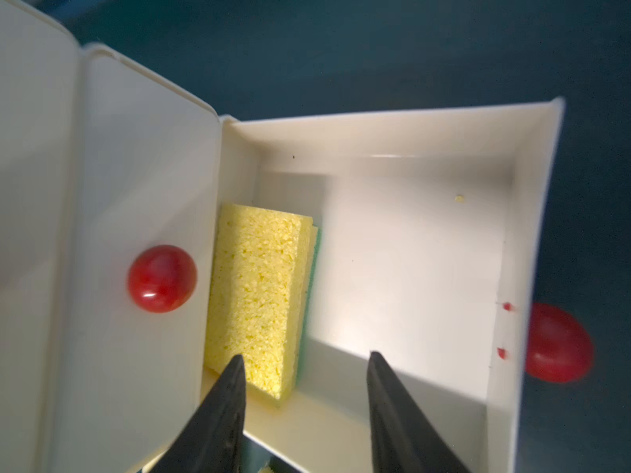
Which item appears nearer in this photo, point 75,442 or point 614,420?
point 75,442

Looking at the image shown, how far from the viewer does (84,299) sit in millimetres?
107

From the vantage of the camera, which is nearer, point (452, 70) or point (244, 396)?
point (244, 396)

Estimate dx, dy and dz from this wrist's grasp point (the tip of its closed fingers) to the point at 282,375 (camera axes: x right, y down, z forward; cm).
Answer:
(-1.8, 4.3, 8.9)

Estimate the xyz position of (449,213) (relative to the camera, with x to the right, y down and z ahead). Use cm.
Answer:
(8.5, -1.5, 17.4)

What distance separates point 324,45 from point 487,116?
15.0cm

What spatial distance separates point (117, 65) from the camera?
0.108 m

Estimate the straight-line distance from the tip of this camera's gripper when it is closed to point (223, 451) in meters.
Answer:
0.032

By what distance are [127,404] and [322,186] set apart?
0.569 feet

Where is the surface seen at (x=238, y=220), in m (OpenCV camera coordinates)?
(-0.059, -0.012, 0.199)

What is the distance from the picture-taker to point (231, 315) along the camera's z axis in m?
0.202

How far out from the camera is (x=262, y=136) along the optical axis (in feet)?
0.651

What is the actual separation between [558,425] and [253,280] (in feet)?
0.618

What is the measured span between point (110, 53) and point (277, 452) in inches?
8.13

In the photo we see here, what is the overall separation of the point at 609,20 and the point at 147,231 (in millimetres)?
261

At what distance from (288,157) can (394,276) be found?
0.125 meters

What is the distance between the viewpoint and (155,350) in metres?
0.138

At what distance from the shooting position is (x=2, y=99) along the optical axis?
8.1 cm

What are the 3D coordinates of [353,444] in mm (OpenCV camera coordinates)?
(23, 122, 176)

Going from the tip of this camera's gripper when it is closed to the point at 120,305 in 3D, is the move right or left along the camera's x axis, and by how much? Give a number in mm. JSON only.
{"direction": "left", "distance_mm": 86}

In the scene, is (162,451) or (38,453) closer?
(38,453)

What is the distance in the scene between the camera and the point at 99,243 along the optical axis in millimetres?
111

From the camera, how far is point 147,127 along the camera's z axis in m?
0.124

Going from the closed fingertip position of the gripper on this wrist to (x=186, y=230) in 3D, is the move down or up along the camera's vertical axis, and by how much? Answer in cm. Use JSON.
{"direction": "up", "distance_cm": 4.9}

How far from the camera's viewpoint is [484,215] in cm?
16.6

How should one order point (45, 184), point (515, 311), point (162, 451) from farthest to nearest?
point (162, 451), point (515, 311), point (45, 184)

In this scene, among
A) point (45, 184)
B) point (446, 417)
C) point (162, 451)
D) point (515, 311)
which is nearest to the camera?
point (45, 184)
